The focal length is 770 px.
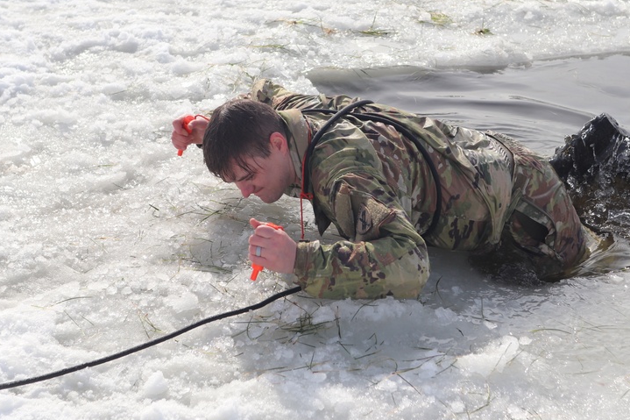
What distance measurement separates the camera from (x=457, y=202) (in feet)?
10.7

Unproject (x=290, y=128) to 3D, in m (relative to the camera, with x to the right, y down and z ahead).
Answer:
(-0.10, -0.33, 3.09)

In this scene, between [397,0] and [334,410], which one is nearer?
[334,410]

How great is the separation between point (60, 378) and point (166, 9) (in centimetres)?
422

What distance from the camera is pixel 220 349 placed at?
290 cm

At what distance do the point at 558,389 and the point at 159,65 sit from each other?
3644 millimetres

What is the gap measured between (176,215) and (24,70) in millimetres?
2044

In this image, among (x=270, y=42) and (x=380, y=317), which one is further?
(x=270, y=42)

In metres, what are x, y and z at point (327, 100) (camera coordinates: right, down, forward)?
(0.06, -0.51, 3.59)

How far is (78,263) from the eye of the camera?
344cm

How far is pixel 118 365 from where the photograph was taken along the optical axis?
9.19 feet

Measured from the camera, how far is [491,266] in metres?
3.58

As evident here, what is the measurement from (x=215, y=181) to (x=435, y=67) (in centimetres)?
235

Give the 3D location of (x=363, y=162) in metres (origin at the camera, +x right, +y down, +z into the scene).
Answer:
(0.19, -0.18, 2.98)

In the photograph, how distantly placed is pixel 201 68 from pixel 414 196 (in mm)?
2580

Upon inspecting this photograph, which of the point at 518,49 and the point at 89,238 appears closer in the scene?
the point at 89,238

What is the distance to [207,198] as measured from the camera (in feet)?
12.9

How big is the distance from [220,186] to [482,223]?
1.42 m

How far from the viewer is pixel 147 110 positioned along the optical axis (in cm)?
477

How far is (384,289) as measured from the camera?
2832 millimetres

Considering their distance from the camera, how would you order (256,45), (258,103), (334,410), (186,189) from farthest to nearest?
1. (256,45)
2. (186,189)
3. (258,103)
4. (334,410)

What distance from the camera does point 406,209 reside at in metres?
3.18

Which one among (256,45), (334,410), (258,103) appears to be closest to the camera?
(334,410)
